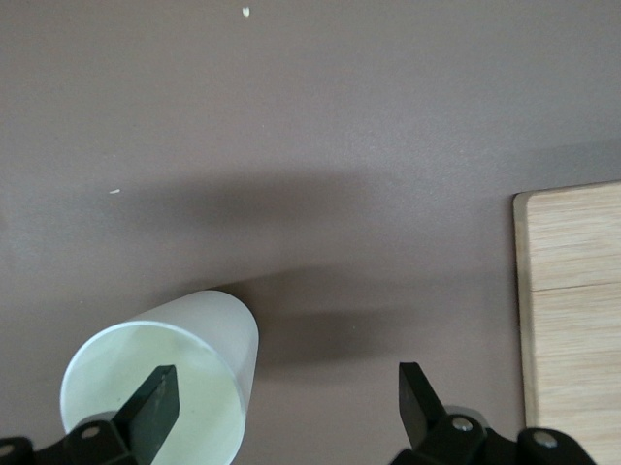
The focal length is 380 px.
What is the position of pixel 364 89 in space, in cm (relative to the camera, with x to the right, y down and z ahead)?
(2.8, -8.0, 20.6)

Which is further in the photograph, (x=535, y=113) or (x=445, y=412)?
(x=535, y=113)

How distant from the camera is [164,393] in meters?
0.136

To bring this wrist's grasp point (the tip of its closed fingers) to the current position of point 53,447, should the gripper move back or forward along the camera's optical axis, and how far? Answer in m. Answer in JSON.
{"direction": "back", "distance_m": 0.060}

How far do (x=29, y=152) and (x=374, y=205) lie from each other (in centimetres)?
20.5

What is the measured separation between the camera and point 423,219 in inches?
8.39

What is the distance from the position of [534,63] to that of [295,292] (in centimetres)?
18.2

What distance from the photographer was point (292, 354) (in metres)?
0.227

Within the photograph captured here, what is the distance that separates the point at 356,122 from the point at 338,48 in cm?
4.1

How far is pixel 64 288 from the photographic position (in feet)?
0.751

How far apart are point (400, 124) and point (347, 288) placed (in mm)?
97

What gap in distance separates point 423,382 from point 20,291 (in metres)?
0.242

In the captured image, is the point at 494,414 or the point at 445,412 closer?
the point at 445,412

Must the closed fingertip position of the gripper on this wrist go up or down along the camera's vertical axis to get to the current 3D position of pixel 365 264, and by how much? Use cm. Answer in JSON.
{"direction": "up", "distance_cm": 4.2}

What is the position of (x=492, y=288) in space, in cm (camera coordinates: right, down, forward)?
(10.4, 3.1, 21.6)

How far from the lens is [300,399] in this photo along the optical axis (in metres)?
0.230

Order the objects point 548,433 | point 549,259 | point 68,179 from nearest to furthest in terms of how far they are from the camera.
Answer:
point 548,433, point 549,259, point 68,179

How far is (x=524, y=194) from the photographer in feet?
0.662

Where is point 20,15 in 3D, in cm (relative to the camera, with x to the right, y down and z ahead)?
(-16.5, -12.3, 21.1)

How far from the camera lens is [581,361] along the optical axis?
204mm

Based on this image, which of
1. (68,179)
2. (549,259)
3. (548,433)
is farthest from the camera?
(68,179)

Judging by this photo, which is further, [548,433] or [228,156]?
[228,156]

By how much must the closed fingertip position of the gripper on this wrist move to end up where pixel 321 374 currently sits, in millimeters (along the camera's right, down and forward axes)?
(16, 26, 63)

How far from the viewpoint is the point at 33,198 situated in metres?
0.223

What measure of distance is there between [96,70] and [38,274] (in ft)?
0.421

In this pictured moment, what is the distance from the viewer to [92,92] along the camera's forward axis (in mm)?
214

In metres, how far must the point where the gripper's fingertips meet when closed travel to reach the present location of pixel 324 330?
0.063
